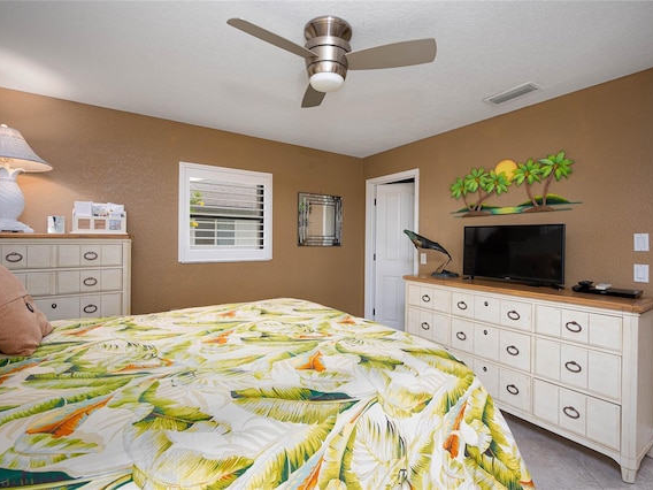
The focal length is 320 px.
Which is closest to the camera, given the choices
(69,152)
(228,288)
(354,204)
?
(69,152)

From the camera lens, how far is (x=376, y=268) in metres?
4.62

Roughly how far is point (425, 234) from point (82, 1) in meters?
3.42

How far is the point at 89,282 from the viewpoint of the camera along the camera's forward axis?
8.32 feet

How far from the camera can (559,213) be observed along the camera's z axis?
8.73 feet

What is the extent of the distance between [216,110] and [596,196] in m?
3.28

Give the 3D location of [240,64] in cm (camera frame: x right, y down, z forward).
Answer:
(-60, -125, 224)

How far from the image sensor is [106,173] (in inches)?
117

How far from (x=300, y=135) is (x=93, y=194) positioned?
2.15 meters

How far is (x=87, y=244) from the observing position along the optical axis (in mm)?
2536

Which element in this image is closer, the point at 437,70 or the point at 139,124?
the point at 437,70

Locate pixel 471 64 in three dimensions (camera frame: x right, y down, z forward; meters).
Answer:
(0.99, -1.23, 2.19)

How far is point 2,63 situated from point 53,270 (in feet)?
4.86

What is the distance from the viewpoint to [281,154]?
3.98 meters

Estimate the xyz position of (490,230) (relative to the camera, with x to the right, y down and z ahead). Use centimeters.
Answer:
(149, -13, 291)

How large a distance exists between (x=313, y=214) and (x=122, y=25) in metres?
2.74

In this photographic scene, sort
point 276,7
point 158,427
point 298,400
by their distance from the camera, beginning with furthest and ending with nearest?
point 276,7, point 298,400, point 158,427

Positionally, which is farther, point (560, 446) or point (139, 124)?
point (139, 124)

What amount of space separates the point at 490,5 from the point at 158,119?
2.98 m

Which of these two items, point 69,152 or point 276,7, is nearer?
point 276,7

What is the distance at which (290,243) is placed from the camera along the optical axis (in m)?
4.07

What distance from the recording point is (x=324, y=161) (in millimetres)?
4348

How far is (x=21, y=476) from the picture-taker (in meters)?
0.64
